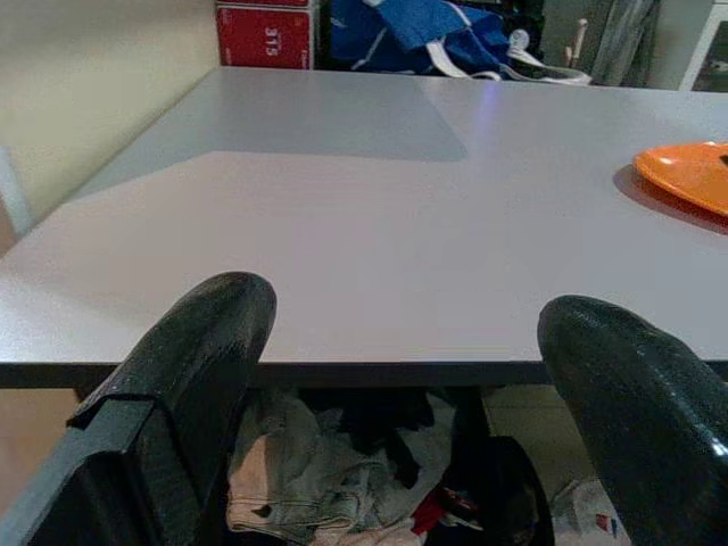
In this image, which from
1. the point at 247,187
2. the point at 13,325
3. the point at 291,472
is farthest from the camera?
the point at 291,472

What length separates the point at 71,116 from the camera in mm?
372

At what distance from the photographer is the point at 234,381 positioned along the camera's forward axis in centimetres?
8.2

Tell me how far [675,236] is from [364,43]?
740mm

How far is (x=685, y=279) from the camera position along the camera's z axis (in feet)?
0.945

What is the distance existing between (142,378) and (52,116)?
0.379m

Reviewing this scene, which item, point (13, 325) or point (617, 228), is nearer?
point (13, 325)

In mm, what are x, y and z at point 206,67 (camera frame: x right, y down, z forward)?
(-259, -340, 737)

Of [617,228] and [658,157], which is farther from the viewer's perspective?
[658,157]

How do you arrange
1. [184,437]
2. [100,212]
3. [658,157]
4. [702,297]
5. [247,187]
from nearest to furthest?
[184,437]
[702,297]
[100,212]
[247,187]
[658,157]

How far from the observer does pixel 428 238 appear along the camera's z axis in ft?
1.023

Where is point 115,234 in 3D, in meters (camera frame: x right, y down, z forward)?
(-0.159, -0.028, 0.290)

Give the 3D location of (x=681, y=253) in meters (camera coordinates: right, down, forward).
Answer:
(0.219, -0.018, 0.318)

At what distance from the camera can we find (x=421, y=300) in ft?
0.820

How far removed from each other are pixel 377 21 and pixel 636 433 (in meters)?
0.953

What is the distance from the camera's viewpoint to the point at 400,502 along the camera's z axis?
27.71 inches

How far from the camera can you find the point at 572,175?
17.09 inches

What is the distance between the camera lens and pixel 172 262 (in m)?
0.268

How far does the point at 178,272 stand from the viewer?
0.851 ft

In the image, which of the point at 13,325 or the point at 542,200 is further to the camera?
the point at 542,200

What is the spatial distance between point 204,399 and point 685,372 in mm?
72

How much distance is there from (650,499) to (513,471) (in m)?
0.876

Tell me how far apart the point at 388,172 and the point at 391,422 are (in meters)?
0.481
